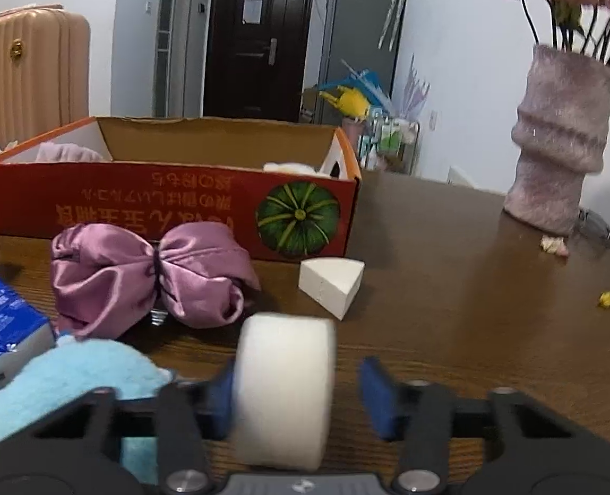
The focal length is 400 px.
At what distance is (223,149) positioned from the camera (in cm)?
48.0

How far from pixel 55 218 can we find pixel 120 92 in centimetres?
275.1

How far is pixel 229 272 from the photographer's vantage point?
0.696ft

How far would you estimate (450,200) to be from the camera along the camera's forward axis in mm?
496

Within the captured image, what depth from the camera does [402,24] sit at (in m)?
2.503

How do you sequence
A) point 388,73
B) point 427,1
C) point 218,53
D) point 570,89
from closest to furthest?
1. point 570,89
2. point 427,1
3. point 388,73
4. point 218,53

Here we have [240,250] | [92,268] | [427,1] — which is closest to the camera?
[92,268]

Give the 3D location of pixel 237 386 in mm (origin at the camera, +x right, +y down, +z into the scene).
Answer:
(-19, 40, 108)

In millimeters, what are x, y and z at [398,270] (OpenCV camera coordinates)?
(75, 18, 309)

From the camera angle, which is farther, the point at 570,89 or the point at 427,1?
the point at 427,1

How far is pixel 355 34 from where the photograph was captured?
8.523ft

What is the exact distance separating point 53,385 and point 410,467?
0.415 feet

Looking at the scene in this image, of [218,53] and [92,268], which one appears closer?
[92,268]

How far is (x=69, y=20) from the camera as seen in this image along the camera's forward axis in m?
0.425

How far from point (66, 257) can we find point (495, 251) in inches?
14.59

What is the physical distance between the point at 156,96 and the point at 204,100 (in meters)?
1.216

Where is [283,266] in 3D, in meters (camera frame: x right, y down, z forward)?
(-0.016, 0.014, 0.293)

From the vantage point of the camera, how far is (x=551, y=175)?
1.403 feet

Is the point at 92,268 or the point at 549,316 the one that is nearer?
the point at 92,268

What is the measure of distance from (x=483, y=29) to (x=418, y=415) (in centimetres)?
146.2

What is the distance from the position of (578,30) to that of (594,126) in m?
0.120

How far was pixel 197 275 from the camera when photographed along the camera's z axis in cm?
20.2

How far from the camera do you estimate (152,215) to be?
280mm
